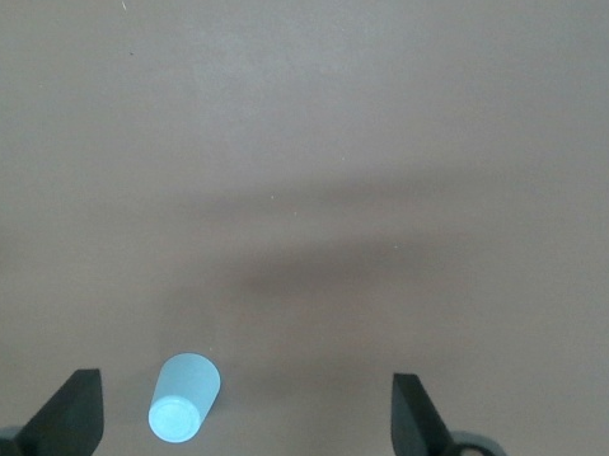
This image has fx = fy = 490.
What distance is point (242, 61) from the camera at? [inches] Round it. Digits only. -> 21
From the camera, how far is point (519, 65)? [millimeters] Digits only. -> 533
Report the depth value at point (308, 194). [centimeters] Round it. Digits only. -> 56
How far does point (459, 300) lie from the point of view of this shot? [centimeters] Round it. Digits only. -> 59
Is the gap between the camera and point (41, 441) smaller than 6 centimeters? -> no
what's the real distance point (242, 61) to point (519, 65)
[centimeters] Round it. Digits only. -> 30
